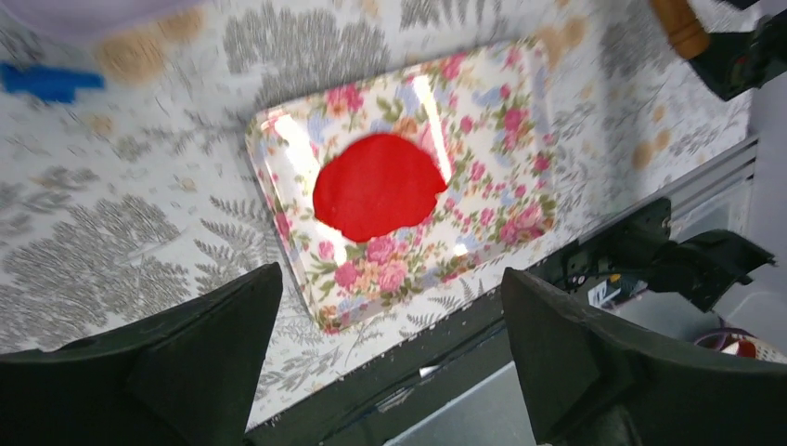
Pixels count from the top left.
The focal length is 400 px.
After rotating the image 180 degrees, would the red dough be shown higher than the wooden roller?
yes

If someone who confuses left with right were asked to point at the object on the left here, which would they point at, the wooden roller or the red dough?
the wooden roller

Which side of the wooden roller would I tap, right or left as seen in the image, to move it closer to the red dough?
right

